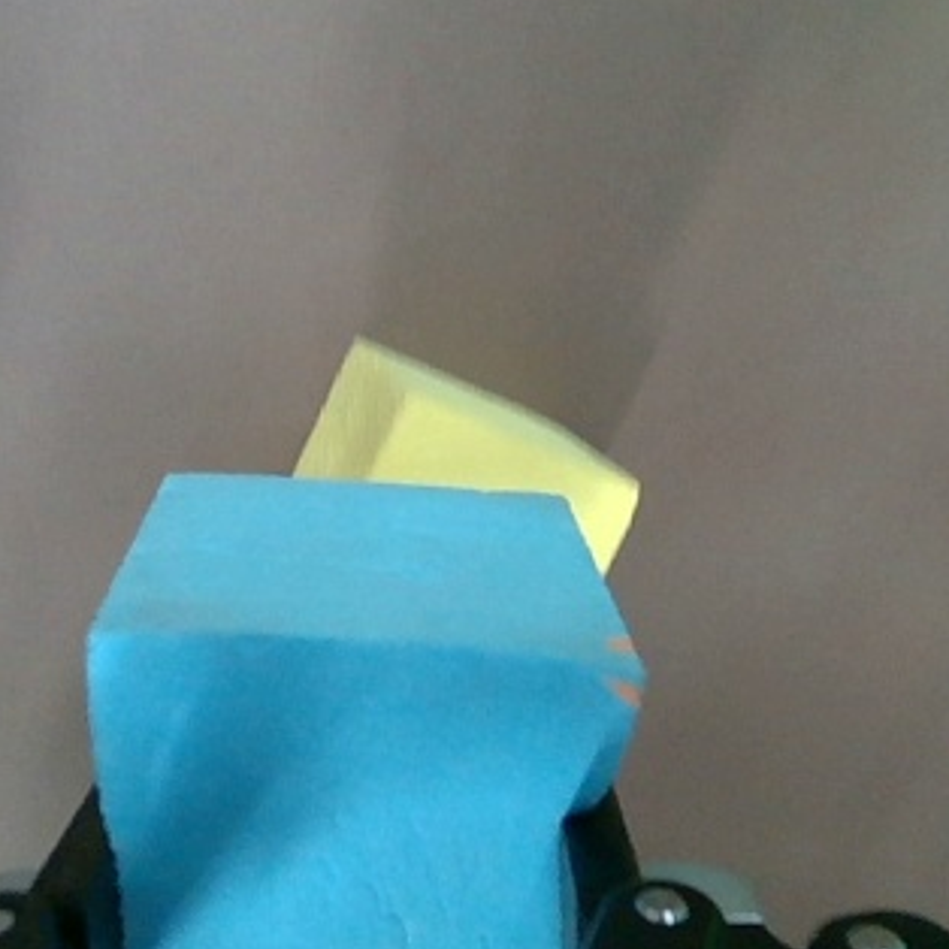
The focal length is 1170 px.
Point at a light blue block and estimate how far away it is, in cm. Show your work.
Pixel: (355, 684)
Edge pixels: (101, 784), (608, 784)
Size in pixels = 608 − 101 = 507 px
Physical size ≈ 5.5 cm
Distance = focal length × physical size ÷ size in pixels = 1170 × 5.5 ÷ 507 = 12.7 cm
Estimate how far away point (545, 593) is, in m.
0.14
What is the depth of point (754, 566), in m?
0.35
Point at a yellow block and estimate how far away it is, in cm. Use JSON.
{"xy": [403, 421], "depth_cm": 24.5}
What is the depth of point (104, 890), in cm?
12.6
